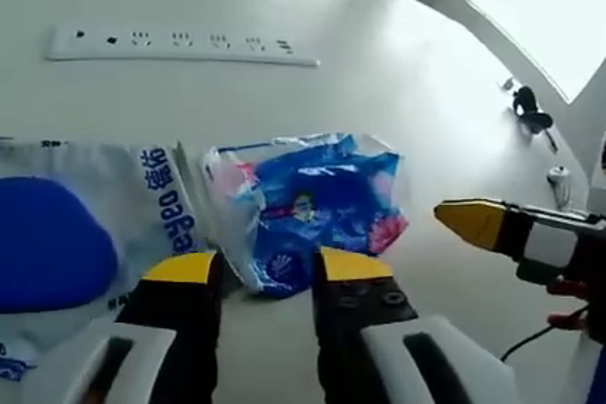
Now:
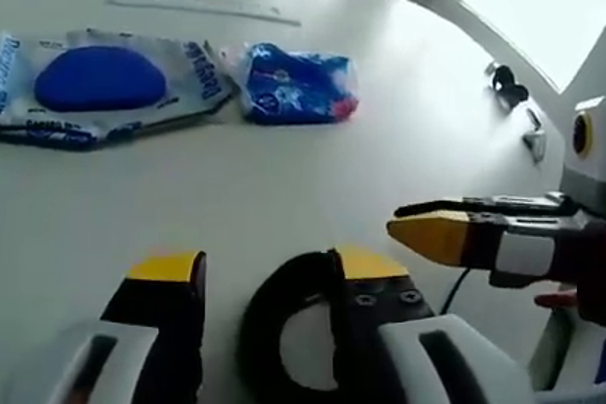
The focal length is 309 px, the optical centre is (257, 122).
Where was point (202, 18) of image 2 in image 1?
[180, 74]
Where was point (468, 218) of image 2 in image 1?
moved
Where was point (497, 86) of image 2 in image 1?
[519, 110]
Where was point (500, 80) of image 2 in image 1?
[521, 104]
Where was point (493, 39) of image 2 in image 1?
[501, 42]
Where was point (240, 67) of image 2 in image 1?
[240, 218]
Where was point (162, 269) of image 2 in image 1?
on the gripper
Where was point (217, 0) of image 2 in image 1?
[203, 35]
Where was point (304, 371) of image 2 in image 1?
out of view
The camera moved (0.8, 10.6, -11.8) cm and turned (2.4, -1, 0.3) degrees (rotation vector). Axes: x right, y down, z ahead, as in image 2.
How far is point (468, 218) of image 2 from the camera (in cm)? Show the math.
In image 1: it moved, so can't triangulate
Estimated depth ≈ 12.6 cm
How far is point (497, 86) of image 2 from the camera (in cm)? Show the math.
In image 1: (519, 110)
Lens distortion: too large to triangulate
Estimated depth ≈ 80.4 cm
